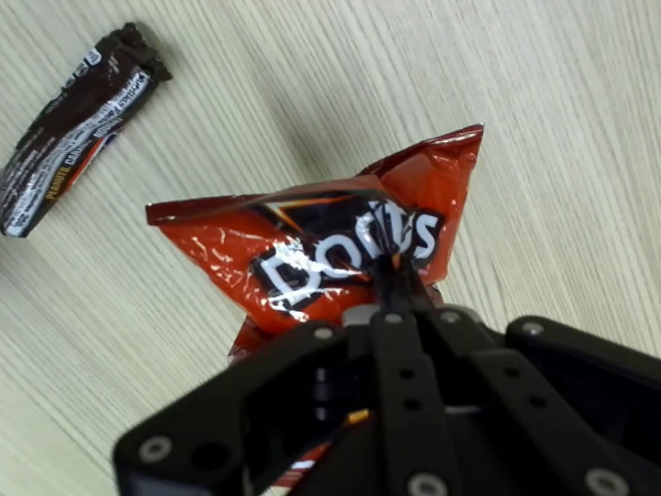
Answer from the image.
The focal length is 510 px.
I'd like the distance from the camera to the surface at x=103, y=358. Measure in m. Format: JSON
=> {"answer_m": 0.323}
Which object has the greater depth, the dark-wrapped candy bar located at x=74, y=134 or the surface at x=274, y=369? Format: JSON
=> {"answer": "dark-wrapped candy bar located at x=74, y=134"}
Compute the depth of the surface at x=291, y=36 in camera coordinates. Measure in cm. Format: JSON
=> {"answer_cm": 25.6}
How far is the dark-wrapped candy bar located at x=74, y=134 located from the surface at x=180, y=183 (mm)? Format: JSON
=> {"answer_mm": 61}
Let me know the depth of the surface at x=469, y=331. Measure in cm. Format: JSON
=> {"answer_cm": 12.3}
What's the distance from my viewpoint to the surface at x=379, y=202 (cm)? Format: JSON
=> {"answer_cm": 15.7}
